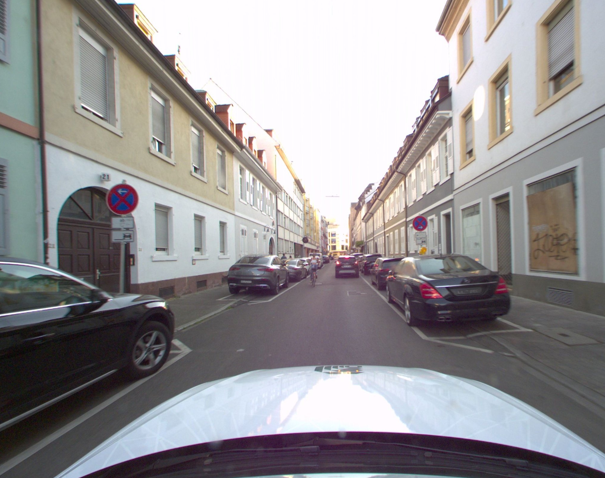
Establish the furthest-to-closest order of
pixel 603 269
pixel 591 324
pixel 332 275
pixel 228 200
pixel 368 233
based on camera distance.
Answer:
pixel 368 233, pixel 332 275, pixel 228 200, pixel 603 269, pixel 591 324

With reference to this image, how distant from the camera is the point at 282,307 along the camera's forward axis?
9348 millimetres

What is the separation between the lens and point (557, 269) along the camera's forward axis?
21.1 ft

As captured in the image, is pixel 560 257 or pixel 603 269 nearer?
pixel 603 269

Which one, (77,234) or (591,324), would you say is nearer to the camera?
(591,324)

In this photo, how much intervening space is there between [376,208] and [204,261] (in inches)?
1175

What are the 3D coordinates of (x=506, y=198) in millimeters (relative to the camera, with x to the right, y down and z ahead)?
(6654, -1321, 8892)

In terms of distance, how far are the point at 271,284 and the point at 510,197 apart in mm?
8963

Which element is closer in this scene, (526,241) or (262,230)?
(526,241)

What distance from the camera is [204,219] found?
14172 mm

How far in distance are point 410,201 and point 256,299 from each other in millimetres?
15094

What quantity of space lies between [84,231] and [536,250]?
11.8 metres

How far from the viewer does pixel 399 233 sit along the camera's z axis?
82.9 feet

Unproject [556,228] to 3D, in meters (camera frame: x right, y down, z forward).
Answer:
(6.21, -0.26, 6.47)

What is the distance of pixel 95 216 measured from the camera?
9783 millimetres

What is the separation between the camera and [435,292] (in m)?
5.13

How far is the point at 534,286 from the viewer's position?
727 cm

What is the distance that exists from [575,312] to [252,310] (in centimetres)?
819

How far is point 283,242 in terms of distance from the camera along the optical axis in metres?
32.6

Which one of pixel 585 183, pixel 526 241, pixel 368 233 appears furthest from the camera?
pixel 368 233

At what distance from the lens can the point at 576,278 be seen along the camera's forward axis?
19.3 feet

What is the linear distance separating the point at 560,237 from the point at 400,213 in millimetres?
18447

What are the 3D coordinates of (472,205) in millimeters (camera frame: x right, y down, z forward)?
(6770, -1316, 10939)
